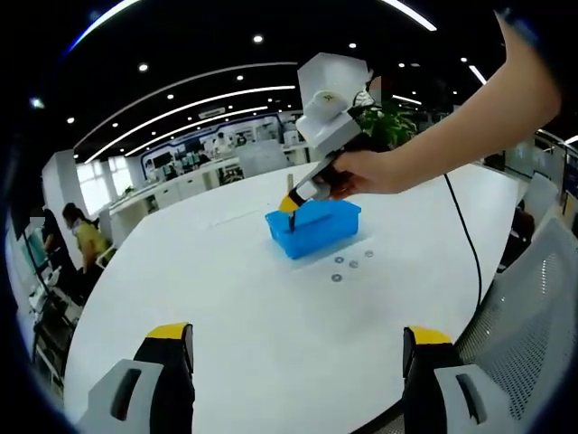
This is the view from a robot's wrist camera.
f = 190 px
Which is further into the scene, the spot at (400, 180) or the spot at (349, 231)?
spot at (349, 231)

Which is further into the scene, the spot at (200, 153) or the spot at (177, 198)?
spot at (200, 153)

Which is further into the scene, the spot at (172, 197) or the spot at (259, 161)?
spot at (172, 197)

